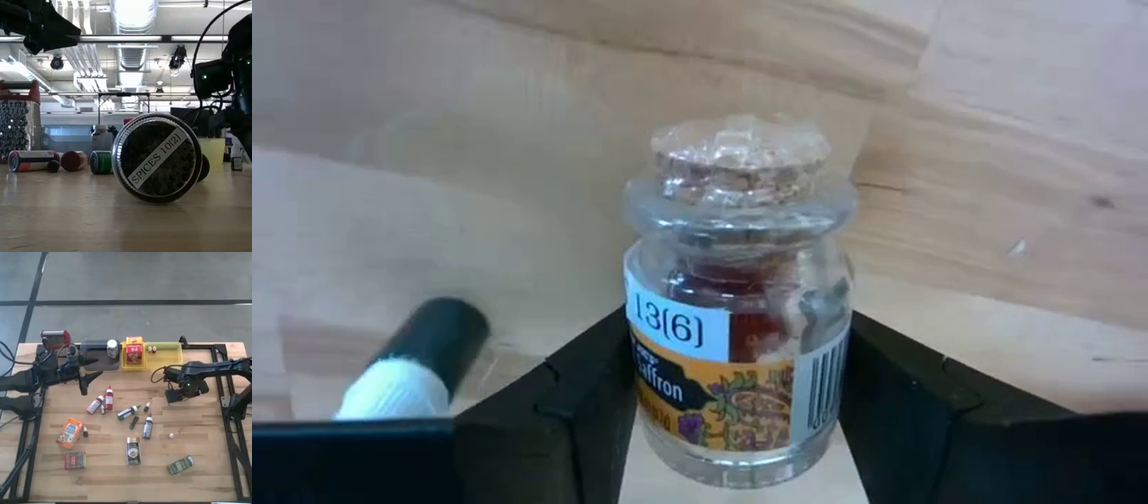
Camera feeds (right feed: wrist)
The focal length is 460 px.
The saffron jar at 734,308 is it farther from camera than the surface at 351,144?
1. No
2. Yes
1
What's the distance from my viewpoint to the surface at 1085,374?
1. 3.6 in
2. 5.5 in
2
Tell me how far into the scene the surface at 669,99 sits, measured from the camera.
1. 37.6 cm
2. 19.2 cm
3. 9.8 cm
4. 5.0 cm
3
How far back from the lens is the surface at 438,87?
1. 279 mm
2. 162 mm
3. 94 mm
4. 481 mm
3
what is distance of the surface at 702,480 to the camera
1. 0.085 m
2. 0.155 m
1
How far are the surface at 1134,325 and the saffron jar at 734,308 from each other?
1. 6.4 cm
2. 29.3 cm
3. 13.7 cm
3
